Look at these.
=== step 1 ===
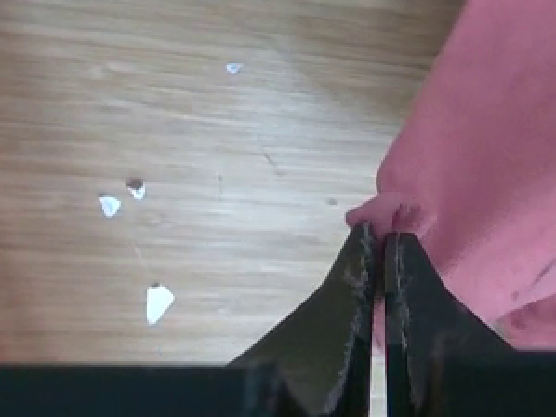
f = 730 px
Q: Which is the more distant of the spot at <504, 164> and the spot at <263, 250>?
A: spot at <263, 250>
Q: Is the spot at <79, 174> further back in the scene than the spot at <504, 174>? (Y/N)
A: Y
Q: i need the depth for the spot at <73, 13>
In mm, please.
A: 222
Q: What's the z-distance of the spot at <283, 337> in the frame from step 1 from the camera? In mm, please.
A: 93
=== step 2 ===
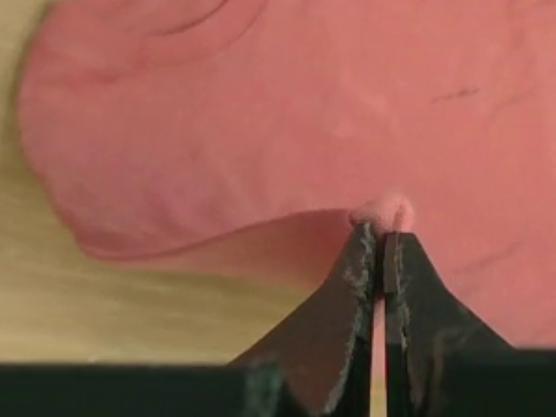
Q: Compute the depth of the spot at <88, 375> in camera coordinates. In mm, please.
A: 36
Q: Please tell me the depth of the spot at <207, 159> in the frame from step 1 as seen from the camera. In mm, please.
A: 247
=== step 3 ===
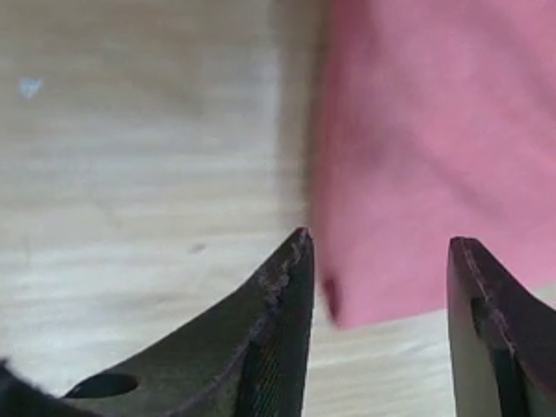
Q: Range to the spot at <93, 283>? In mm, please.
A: 189
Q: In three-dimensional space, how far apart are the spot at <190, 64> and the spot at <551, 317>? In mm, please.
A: 96
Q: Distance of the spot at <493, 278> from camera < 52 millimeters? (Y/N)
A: N
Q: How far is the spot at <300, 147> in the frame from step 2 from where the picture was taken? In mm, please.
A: 444
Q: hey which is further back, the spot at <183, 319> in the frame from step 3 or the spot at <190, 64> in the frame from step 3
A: spot at <183, 319> in the frame from step 3
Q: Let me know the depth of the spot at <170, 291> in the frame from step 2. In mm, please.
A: 389
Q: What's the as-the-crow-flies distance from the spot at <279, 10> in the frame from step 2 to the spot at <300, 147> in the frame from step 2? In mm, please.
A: 87
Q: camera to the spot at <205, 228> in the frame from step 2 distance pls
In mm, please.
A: 404
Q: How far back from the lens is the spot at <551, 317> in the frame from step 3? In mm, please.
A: 95
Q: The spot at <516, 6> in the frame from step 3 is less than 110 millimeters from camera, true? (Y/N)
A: N
